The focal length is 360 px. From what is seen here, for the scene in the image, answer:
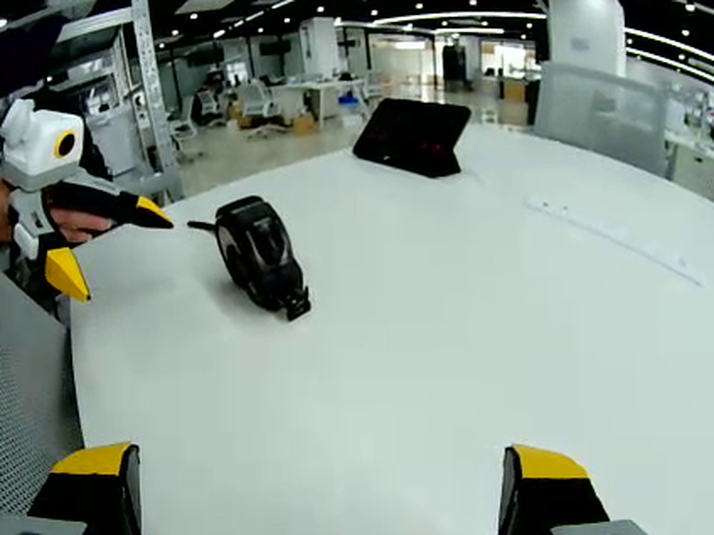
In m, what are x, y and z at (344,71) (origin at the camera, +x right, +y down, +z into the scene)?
(-0.136, -3.110, 5.060)

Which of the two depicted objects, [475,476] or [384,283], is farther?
[384,283]

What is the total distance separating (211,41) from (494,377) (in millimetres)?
6147

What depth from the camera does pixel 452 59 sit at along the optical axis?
499.5cm

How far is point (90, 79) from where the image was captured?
1429 millimetres

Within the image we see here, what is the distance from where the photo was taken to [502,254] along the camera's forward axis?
356 mm

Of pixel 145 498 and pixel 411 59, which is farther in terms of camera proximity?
pixel 411 59

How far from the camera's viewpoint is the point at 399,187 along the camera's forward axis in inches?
20.74

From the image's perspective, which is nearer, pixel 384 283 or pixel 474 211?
pixel 384 283

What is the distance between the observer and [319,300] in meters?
0.305

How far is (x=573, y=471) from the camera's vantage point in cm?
8.2

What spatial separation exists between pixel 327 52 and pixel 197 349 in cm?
577.4

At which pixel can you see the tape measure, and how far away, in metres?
(261,249), 0.272 metres

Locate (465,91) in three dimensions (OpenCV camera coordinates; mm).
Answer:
(1796, -2803, 5060)

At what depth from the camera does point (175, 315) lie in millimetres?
292

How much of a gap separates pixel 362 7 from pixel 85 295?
6386 millimetres

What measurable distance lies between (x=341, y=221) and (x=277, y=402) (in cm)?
26.5

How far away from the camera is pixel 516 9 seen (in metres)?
4.088
